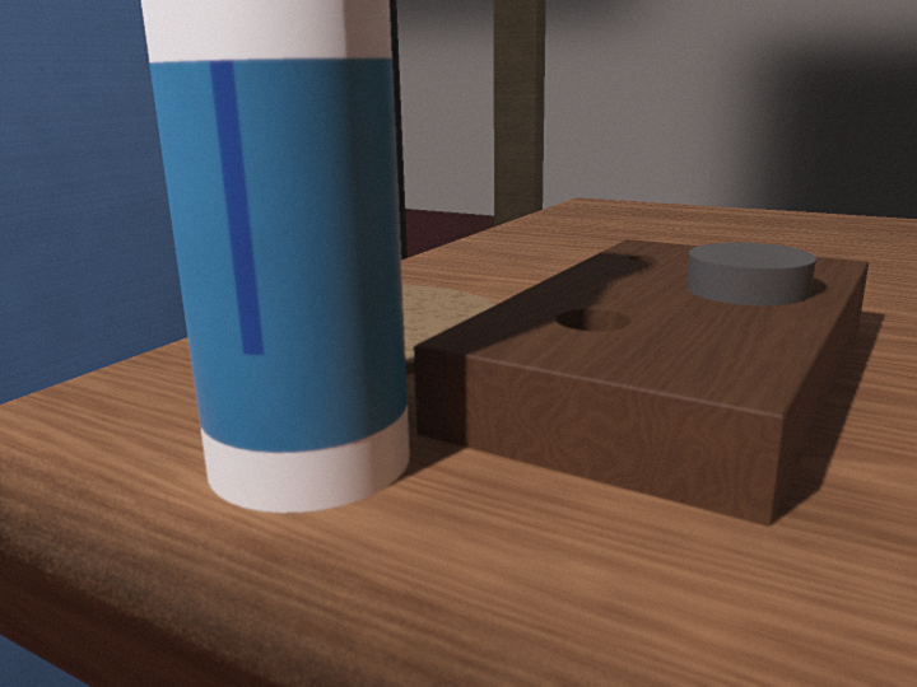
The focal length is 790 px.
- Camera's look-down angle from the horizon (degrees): 19
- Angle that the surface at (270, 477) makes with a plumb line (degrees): 0
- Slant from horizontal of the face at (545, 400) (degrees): 90
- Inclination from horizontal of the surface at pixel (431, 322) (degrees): 0
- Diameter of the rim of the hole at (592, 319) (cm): 2.1
